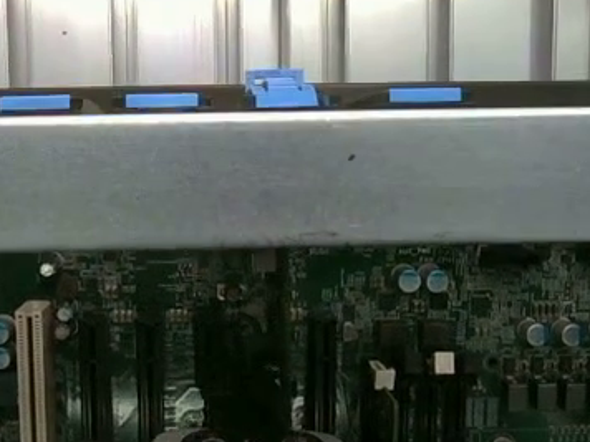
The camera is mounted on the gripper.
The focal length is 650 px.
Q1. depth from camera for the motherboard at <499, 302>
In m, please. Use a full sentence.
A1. The motherboard at <499, 302> is at a depth of 0.249 metres.

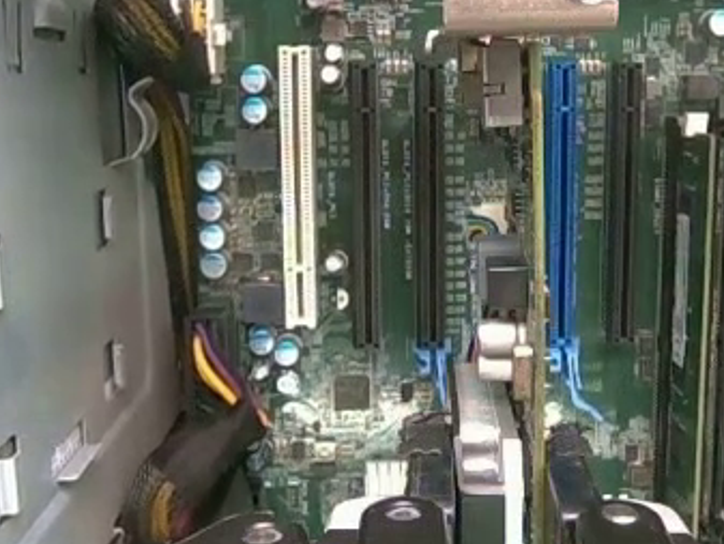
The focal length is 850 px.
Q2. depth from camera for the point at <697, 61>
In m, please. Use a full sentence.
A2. The point at <697, 61> is at a depth of 0.256 metres.

